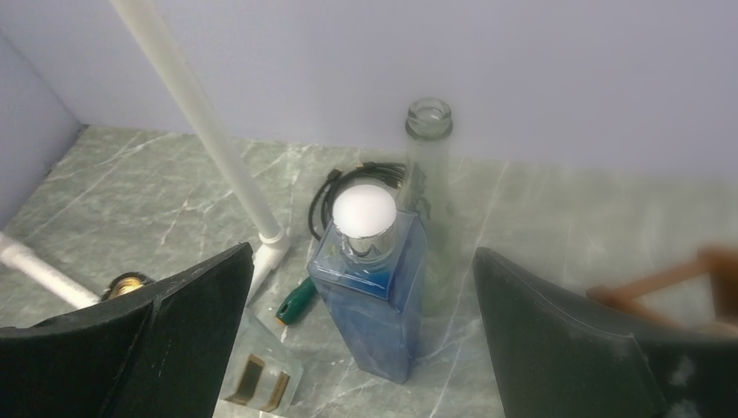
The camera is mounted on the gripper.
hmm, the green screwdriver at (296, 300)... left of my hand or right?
Left.

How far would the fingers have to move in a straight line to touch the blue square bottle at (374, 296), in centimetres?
7.0 centimeters.

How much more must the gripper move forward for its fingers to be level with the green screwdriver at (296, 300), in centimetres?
13.2 centimeters.

